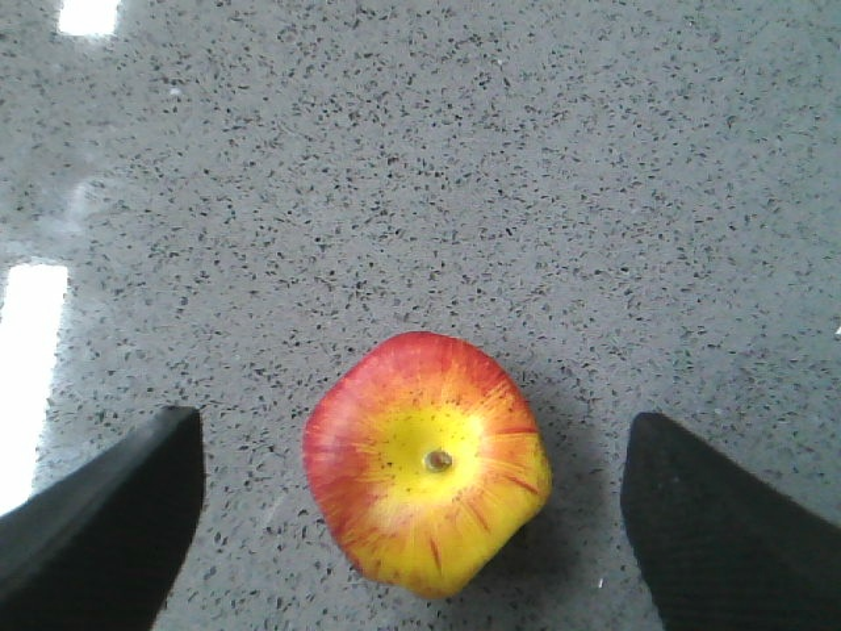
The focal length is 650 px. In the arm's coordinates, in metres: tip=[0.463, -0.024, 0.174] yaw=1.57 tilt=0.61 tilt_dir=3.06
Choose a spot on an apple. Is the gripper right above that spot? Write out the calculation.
Apple: pixel (427, 466)
Going straight down, the gripper lands at: (403, 455)
Error right in the image ≈ 0.007 m
Error up in the image ≈ -0.003 m
Image right, in the arm's axes = (cos(yaw), sin(yaw)) = (cos(1.57), sin(1.57)) = (0.001, 1.000)
Image up, in the arm's axes = (-sin(yaw), cos(yaw)) = (-1.000, 0.001)
Move = error right × image right + error up × image up = 0.007 × (0.001, 1.000) + (-0.003) × (-1.000, 0.001) = (0.003, 0.007) m
Target = tip + move = (0.463, -0.024) + (0.003, 0.007) = (0.466, -0.017) m
Length of the move = √(0.003² + 0.007²) = 0.008 m
Lined up (within 0.02 m)? 0.008 < 0.02, so yes
